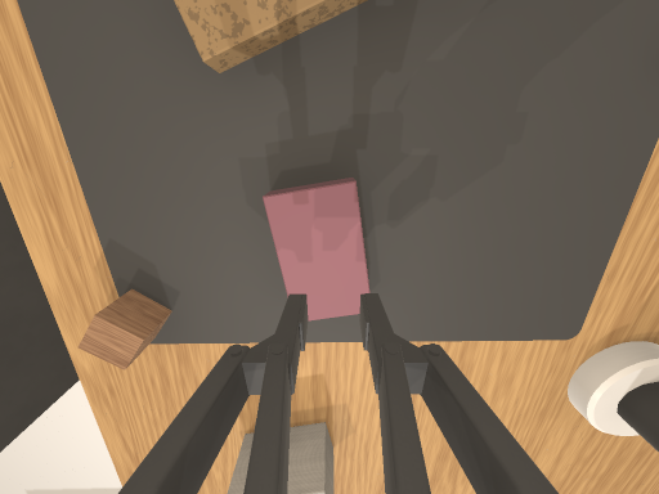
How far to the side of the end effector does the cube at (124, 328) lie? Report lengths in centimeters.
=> 14.1 to the left
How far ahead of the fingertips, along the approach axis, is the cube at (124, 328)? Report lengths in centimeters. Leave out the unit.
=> 2.8
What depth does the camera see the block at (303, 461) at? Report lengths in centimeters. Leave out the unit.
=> 22.6
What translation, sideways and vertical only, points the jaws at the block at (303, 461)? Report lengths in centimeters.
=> 2.6 to the left, 18.5 down
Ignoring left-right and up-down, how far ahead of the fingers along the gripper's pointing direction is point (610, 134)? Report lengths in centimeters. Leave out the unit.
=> 7.4
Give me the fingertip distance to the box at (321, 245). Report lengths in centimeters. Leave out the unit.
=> 4.6
